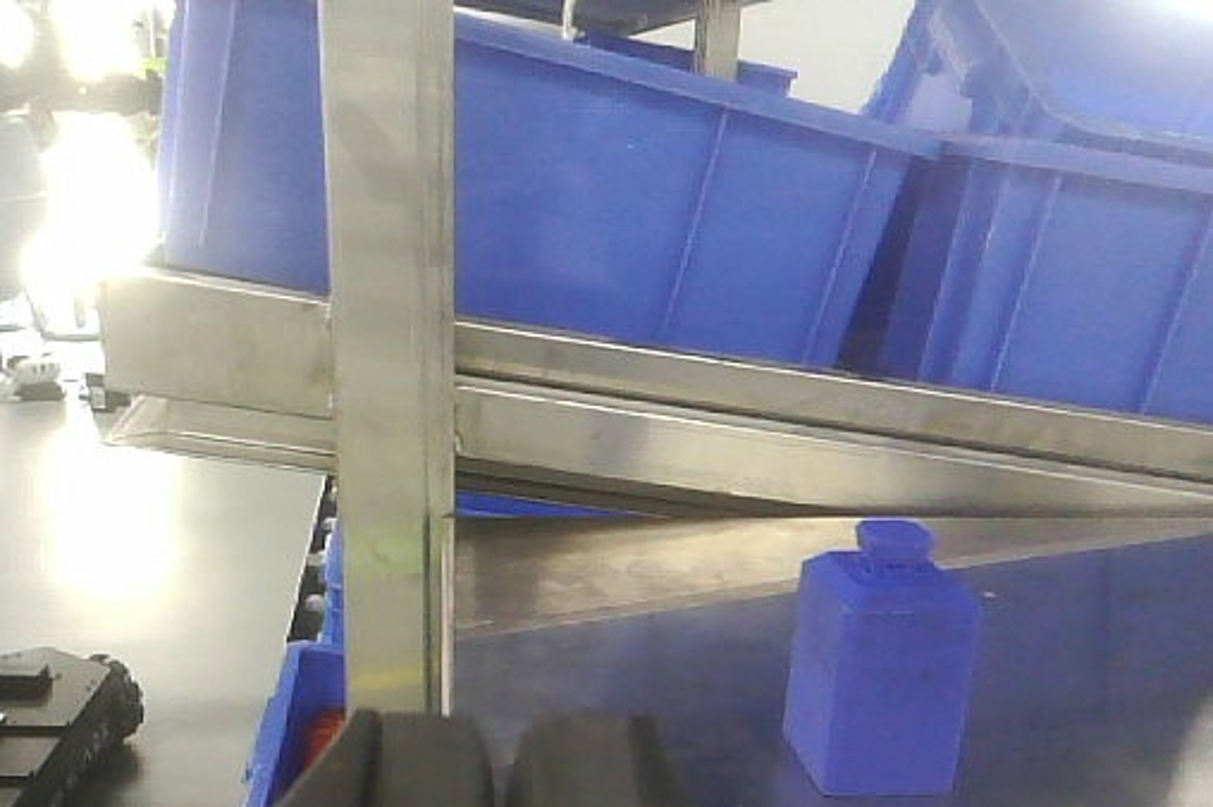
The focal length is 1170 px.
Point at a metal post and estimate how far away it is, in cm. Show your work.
Position in the image: (385, 46)
Endpoints: (335, 355), (452, 355)
Size in pixels = 452 - 335 = 117 px
Real size ≈ 6.1 cm
Distance from the camera = focal length × real size / size in pixels = 1170 × 6.1 / 117 = 61.0 cm
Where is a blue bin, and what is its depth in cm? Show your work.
Position in the image: (1080, 275)
Endpoints: (1066, 403), (1104, 153)
Size in pixels = √((1104 - 1066)² + (403 - 153)²) = 253 px
Real size ≈ 15.0 cm
Distance from the camera = focal length × real size / size in pixels = 1170 × 15.0 / 253 = 69.4 cm
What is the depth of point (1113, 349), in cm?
72.6
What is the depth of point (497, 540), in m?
0.619
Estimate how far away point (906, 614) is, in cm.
37.4
